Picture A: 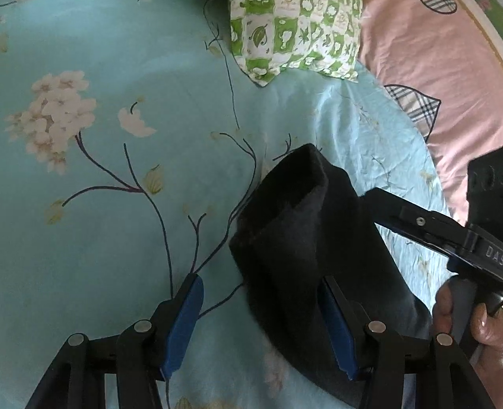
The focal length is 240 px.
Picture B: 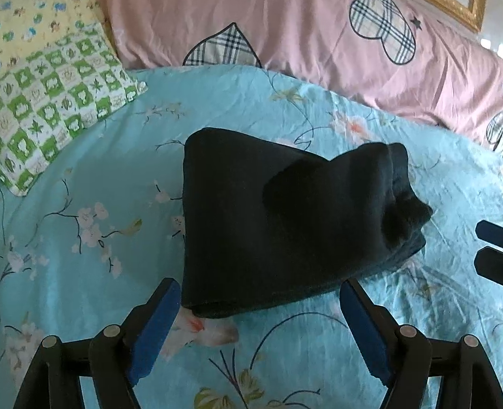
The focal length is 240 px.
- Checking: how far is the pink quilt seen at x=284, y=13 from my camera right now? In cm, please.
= 40.5
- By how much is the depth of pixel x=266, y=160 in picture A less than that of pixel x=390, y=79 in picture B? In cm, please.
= 28.6
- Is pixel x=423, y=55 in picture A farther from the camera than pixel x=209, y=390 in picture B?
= yes
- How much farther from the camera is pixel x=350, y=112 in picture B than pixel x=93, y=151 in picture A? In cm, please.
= 36.2
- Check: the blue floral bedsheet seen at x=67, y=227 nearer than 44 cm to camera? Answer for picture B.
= yes
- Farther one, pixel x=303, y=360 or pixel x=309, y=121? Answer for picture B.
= pixel x=309, y=121
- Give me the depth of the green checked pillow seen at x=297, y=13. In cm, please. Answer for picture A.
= 23.2
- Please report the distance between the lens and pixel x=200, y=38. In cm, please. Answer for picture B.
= 45.4
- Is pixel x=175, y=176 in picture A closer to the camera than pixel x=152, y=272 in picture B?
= yes
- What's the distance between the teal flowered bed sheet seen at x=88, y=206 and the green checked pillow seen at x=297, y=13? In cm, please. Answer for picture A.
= 30.7
